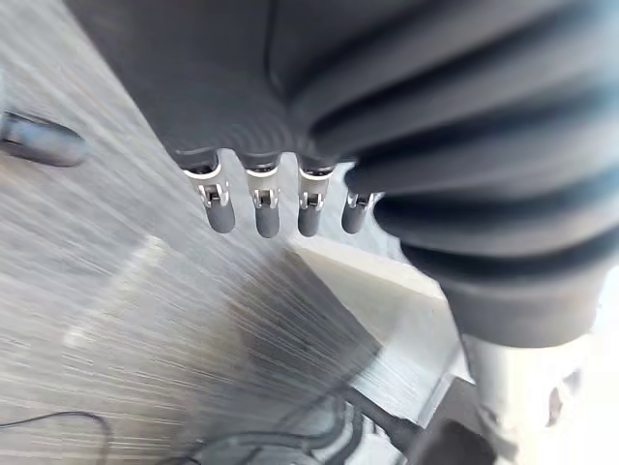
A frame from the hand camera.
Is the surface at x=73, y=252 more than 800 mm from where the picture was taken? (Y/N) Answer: N
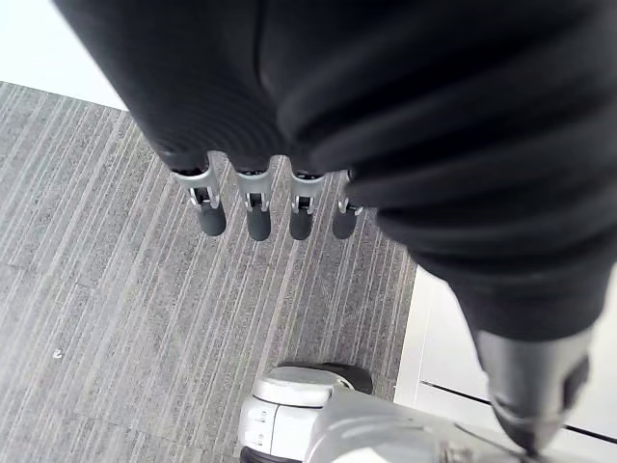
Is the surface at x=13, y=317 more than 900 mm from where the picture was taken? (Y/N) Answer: N
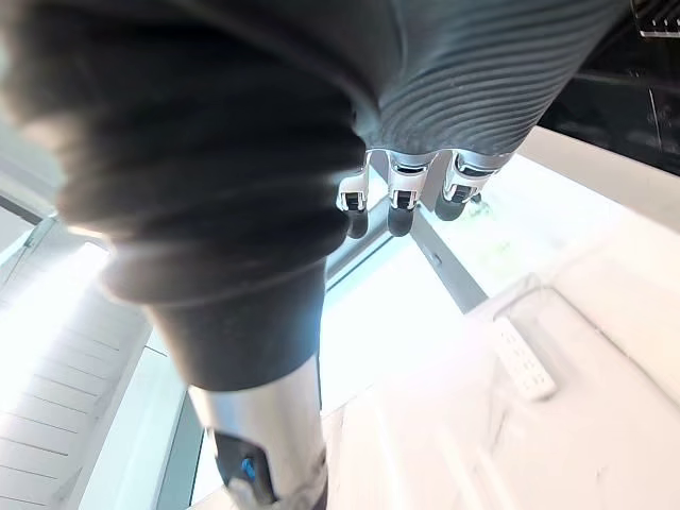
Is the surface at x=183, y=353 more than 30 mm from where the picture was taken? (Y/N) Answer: Y
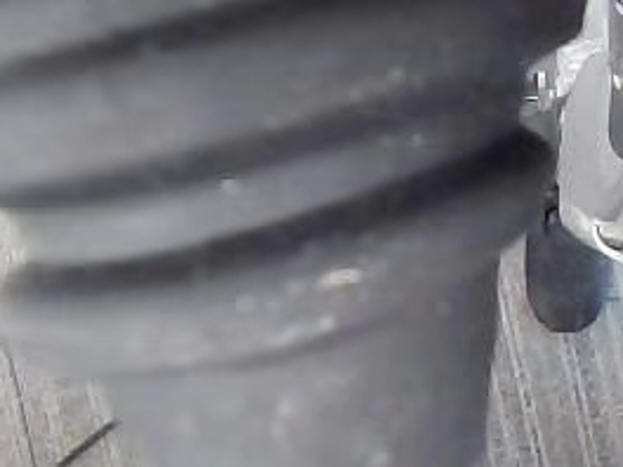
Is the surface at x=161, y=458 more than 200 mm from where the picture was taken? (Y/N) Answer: N
